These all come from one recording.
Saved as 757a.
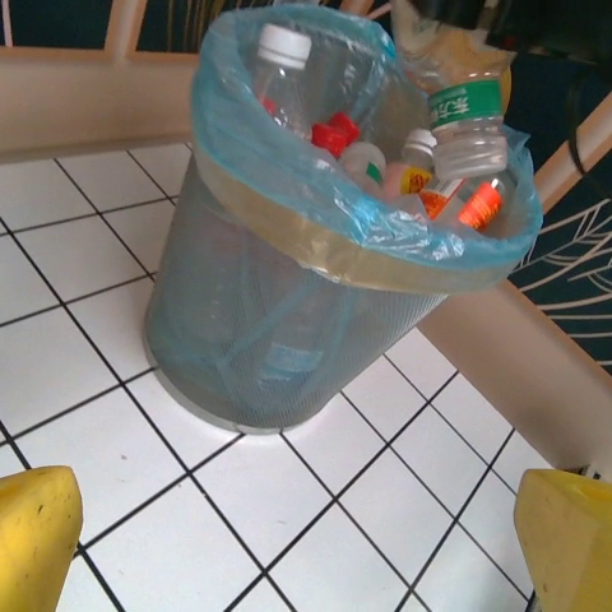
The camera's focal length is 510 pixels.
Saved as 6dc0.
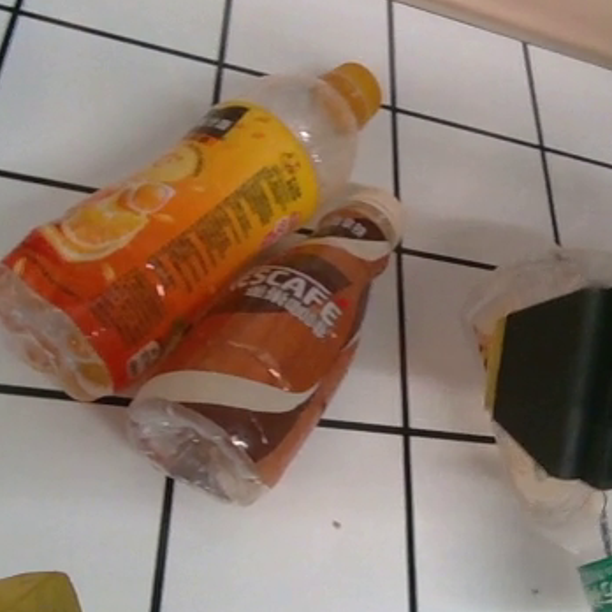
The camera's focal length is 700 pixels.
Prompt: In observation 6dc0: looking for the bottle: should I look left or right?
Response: left

